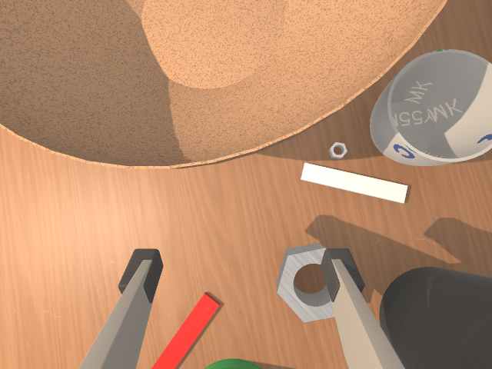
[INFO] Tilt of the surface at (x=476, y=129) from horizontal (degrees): 85°
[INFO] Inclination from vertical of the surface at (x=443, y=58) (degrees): 1°
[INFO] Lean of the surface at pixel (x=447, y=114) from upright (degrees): 19°
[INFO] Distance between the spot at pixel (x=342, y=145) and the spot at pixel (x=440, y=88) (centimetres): 6.2 cm
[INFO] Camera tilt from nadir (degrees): 7°
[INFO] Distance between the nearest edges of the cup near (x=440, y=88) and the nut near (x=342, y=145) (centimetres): 1.6 cm
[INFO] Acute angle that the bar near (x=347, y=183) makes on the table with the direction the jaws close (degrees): 14°
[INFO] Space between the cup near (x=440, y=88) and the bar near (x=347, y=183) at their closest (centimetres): 1.3 cm
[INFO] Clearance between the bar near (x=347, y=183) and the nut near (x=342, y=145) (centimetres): 0.8 cm
